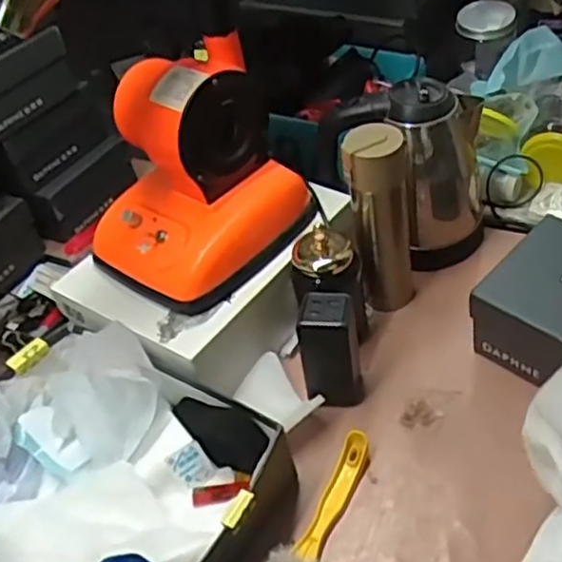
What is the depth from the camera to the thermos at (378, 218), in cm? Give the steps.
Opposite edges: (372, 123), (383, 312)
Actual span parallel to the image plane ≈ 22.1 cm
Span in the image = sqrt((383 - 372)^2 + (312 - 123)^2) = 189 px
Focal length ≈ 700 px
Depth = focal length * actual span / span in the image = 700 * 22.1 / 189 = 81.9 cm
